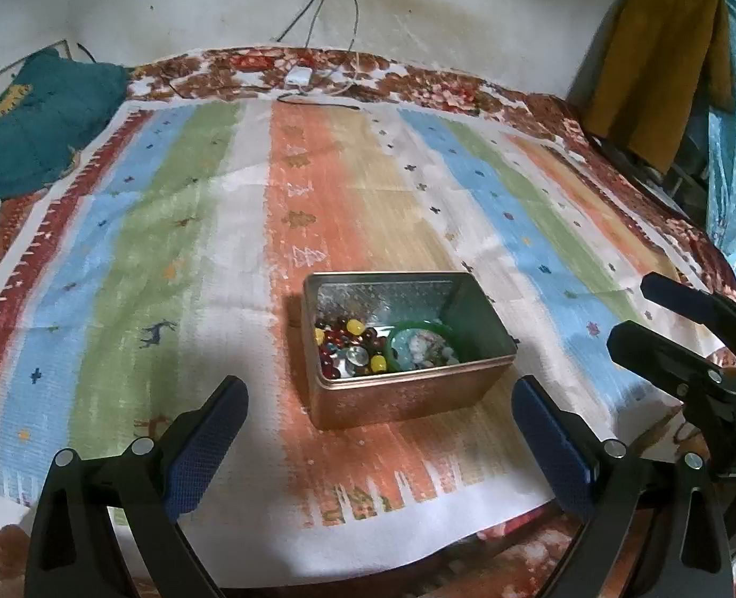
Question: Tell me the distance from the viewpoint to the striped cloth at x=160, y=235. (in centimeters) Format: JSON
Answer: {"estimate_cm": 31.6}

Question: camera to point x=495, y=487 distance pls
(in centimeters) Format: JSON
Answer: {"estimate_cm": 20.1}

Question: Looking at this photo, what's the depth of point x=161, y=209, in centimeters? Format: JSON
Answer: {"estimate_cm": 34.3}

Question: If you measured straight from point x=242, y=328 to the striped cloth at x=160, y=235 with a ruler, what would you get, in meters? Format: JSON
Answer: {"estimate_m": 0.172}

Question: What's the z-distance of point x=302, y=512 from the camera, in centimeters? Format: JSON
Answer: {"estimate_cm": 17.3}

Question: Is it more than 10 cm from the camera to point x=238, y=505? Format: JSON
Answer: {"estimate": true}

